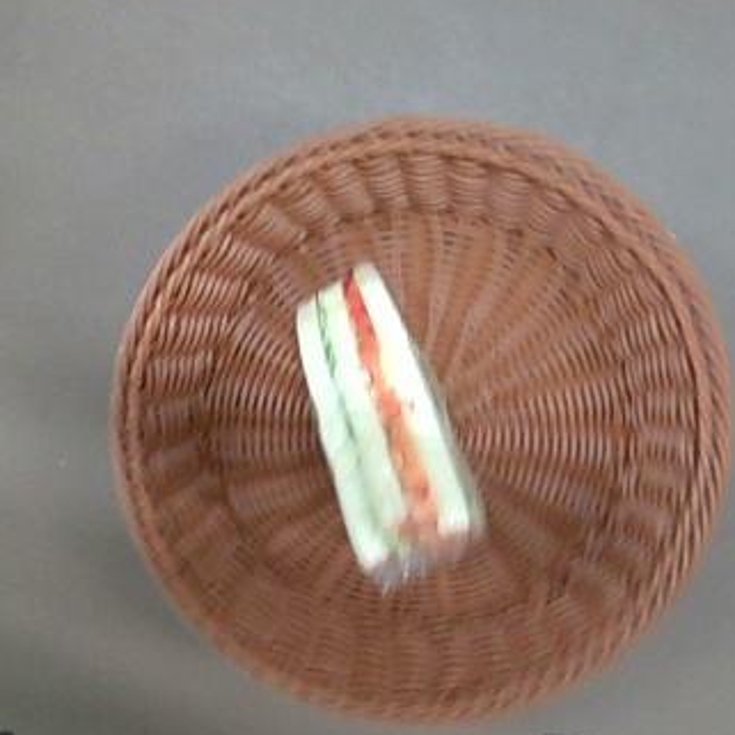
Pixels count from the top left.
In this photo, with respect to the sandwich near column 385, row 427, does the basket near column 601, row 312 appear left or right?
right
Is the basket near column 601, row 312 narrow enough for a parallel gripper with a 14 centimetres stroke? Reply YES or NO.
NO.
To be placed on the basket near column 601, row 312, does the sandwich near column 385, row 427 have to go down or up in the frame?
up
